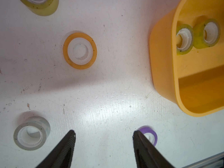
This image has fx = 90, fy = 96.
point (50, 72) distance from viewpoint ... 14.5 cm
camera depth of point (84, 10) ... 14.6 cm
point (96, 74)–the orange roll at pixel (80, 50) distance ... 4.6 cm
the orange roll at pixel (80, 50) z-depth ... 15.3 cm
point (174, 126) distance from lens ... 23.5 cm
point-to-point distance point (50, 72)–point (174, 126) ... 28.5 cm
point (96, 52) z distance from camera ... 15.3 cm
depth at point (91, 8) ... 14.8 cm
